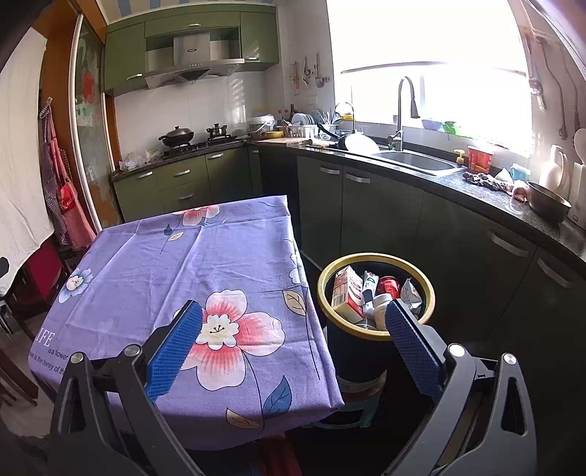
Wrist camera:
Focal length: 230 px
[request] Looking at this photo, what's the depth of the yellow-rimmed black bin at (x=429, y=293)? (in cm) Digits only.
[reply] 36.7
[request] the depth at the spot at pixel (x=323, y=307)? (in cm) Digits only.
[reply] 37.2
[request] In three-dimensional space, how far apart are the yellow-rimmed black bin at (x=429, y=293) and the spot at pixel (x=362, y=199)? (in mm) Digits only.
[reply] 579
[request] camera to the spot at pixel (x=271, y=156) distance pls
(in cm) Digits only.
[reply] 152.1
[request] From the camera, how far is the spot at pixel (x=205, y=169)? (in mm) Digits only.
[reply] 1825
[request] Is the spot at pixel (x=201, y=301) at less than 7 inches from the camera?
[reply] No.
